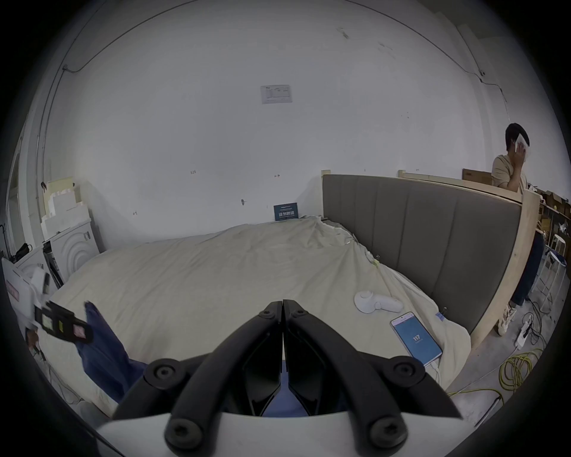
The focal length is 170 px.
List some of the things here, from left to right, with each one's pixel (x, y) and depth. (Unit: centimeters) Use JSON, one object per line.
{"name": "white paper notice", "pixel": [270, 94], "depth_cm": 96.6}
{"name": "dark blue sign", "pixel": [282, 212], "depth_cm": 125.0}
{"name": "white handheld device", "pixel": [366, 302], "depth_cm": 36.7}

